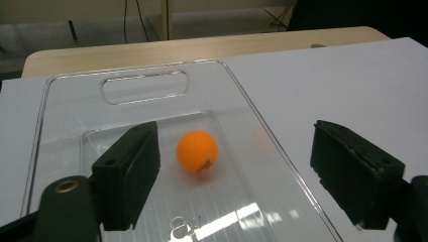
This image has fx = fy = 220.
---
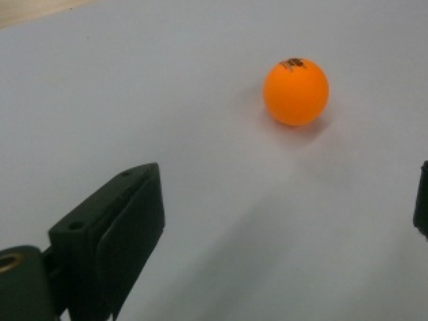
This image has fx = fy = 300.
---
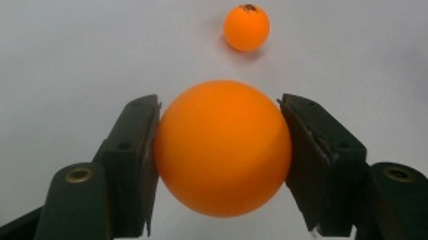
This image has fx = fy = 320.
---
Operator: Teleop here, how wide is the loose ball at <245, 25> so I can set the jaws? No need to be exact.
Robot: Edge to edge, the loose ball at <245, 25> spans 4 cm.
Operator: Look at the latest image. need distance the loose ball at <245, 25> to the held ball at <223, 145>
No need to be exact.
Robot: In the real scene, the loose ball at <245, 25> and the held ball at <223, 145> are separated by 21 cm, point to point.
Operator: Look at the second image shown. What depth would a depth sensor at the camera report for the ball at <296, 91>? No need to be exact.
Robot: The range from the camera to the ball at <296, 91> is 16 cm.
